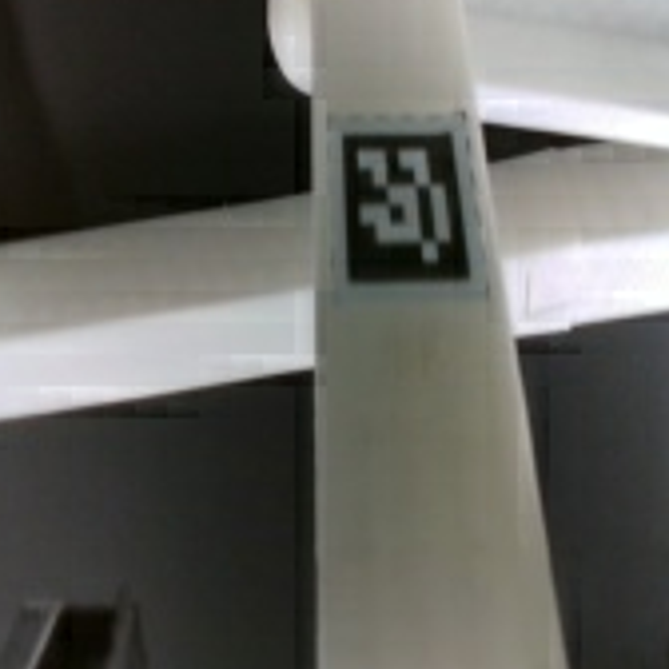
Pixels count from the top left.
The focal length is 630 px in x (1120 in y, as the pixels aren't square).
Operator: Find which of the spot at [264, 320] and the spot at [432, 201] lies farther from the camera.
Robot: That's the spot at [264, 320].
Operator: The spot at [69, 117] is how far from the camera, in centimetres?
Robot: About 21 centimetres.
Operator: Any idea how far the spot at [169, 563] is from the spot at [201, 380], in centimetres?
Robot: Roughly 11 centimetres in a straight line.
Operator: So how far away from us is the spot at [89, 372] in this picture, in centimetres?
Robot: I'd estimate 21 centimetres.
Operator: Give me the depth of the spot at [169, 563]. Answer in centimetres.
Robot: Somewhere near 30 centimetres.
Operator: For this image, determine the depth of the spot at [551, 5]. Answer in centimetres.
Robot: Roughly 19 centimetres.
